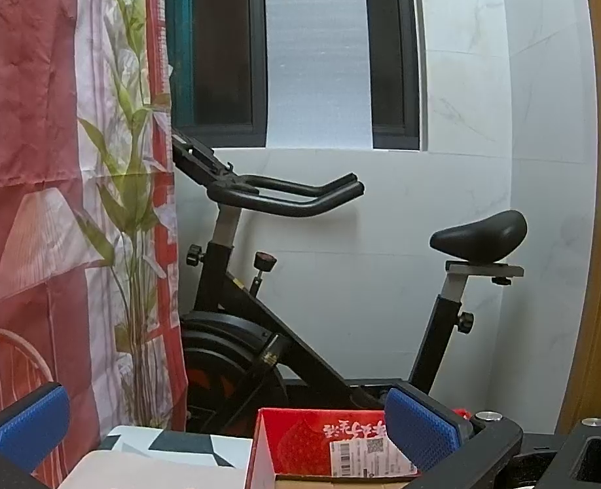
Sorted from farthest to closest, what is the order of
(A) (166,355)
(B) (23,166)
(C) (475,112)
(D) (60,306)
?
(C) (475,112) → (A) (166,355) → (D) (60,306) → (B) (23,166)

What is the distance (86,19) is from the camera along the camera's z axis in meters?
0.638

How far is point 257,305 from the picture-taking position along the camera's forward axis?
1190mm

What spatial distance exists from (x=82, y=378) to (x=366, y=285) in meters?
0.933

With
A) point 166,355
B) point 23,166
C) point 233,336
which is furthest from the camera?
point 233,336

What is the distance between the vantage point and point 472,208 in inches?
54.81

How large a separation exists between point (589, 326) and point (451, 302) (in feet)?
1.224

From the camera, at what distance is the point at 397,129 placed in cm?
150.0

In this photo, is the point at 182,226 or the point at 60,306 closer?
the point at 60,306

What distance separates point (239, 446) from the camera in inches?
30.11

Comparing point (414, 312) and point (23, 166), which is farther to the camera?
point (414, 312)

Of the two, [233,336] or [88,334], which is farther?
[233,336]

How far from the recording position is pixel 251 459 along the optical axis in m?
0.535

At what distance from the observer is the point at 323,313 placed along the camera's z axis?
1462 millimetres

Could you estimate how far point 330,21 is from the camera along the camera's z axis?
146.6 centimetres

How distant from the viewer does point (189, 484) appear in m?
0.652

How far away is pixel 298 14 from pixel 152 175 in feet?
2.873

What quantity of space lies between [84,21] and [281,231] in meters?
0.904

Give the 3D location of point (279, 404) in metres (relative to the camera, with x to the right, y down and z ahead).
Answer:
(-0.047, 0.412, 1.224)

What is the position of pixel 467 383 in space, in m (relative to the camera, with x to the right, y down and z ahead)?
(0.554, 0.439, 1.483)

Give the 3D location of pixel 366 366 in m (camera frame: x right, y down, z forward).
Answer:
(0.210, 0.370, 1.472)

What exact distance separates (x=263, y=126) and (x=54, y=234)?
1.026 metres

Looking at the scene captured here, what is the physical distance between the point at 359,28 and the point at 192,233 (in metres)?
0.842
